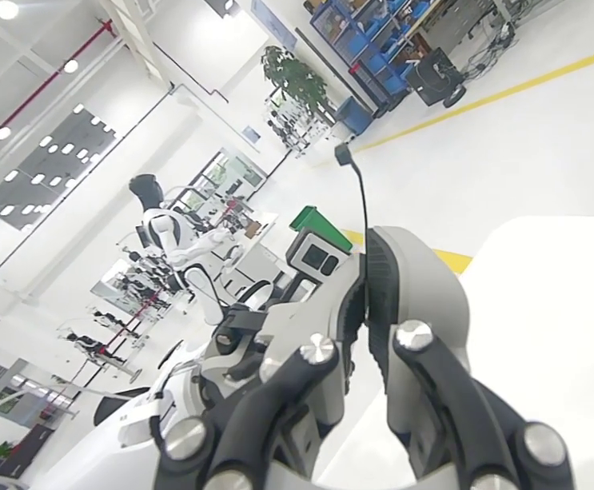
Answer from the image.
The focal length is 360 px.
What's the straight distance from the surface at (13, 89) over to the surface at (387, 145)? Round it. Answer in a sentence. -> Measured point to point, the surface at (13, 89) and the surface at (387, 145) are 222 in apart.
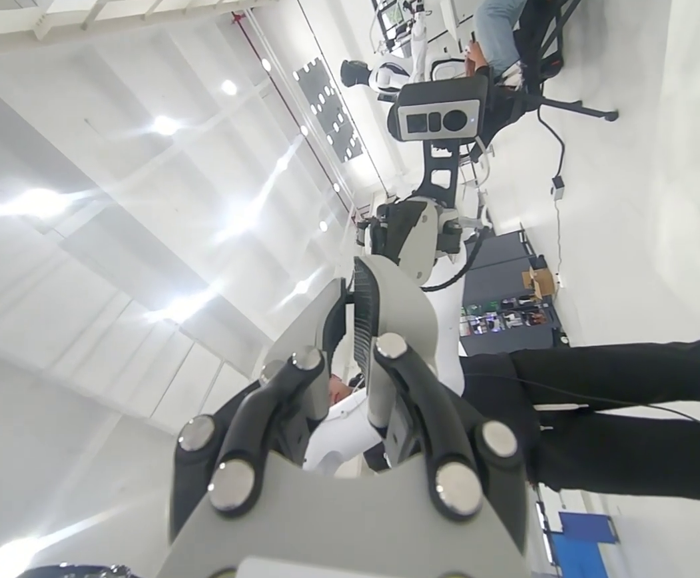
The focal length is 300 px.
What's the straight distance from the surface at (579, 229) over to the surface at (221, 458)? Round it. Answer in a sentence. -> Measured point to point, the surface at (579, 229) and the surface at (221, 458) are 132 in apart.
